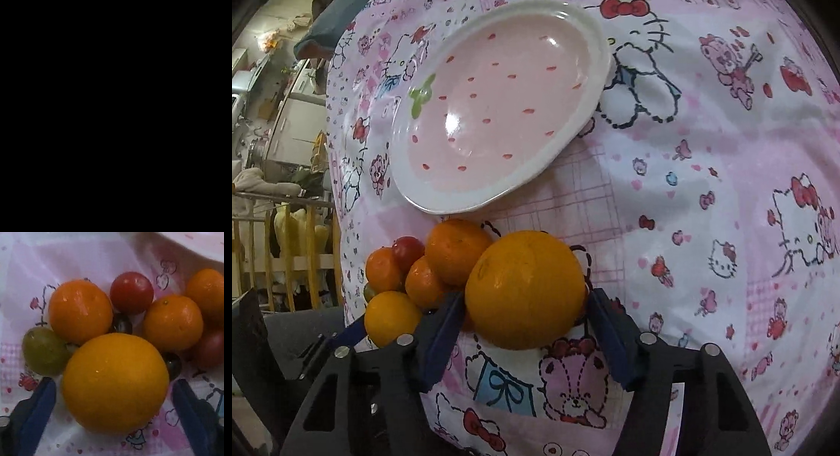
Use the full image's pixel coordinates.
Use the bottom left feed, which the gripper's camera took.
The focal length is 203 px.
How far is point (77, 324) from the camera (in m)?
0.120
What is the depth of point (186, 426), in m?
0.085
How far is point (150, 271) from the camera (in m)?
0.160
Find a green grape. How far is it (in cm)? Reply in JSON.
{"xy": [45, 352], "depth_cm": 11.8}
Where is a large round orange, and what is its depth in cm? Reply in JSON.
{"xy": [116, 383], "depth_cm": 9.3}
